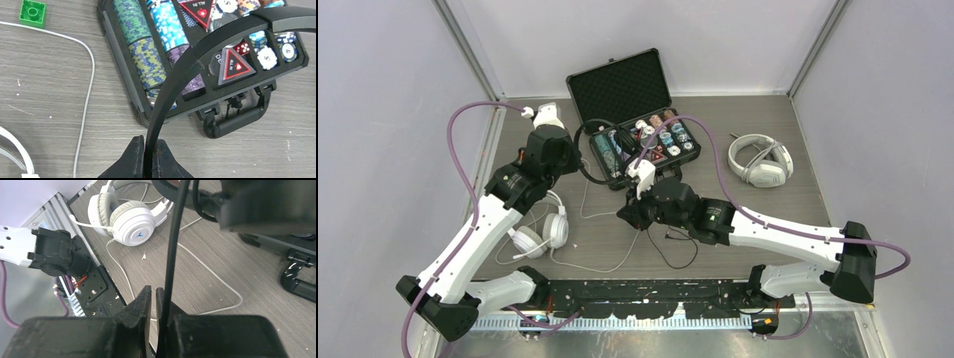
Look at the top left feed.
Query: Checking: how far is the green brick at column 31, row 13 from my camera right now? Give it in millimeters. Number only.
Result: 392
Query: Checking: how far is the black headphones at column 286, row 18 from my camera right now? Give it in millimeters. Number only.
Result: 97
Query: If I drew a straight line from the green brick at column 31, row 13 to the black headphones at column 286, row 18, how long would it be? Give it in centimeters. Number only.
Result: 38.8
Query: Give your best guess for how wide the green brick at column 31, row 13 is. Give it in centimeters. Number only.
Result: 3.7
